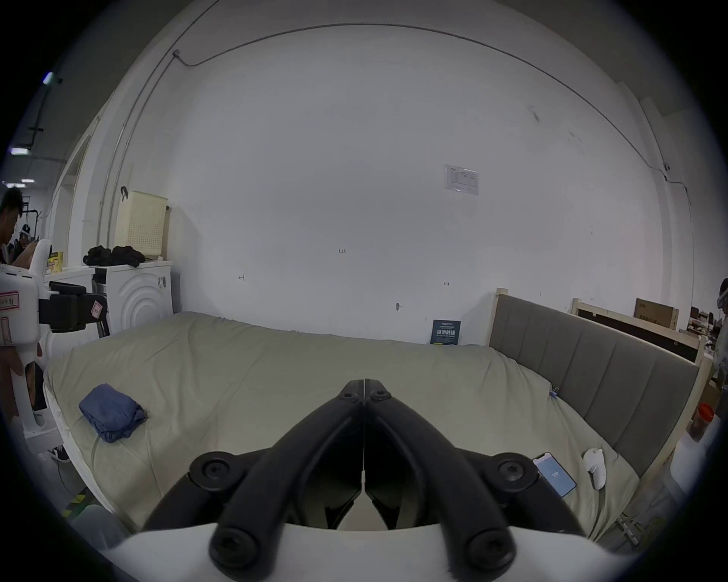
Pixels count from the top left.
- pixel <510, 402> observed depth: 533 mm
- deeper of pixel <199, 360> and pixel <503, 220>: pixel <503, 220>
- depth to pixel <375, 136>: 1078 mm
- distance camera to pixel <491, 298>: 1170 mm
